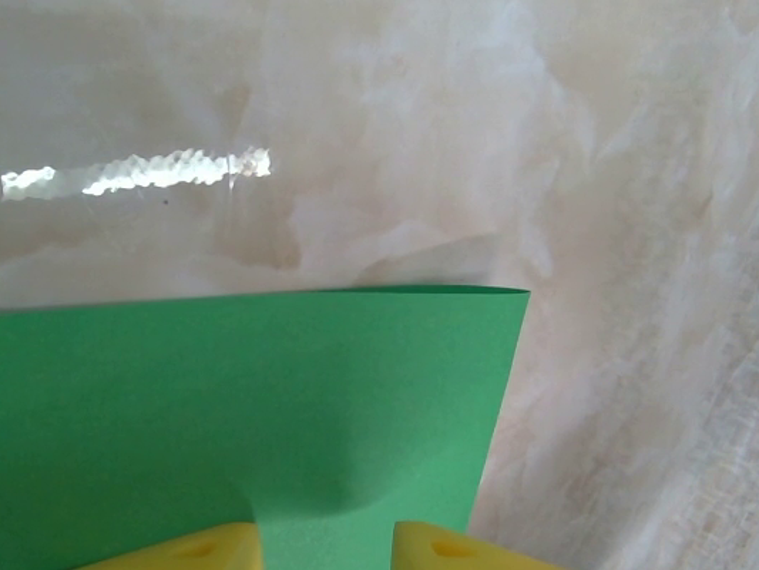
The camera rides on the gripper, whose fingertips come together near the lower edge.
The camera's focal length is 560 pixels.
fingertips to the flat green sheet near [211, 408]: 3.3 centimetres
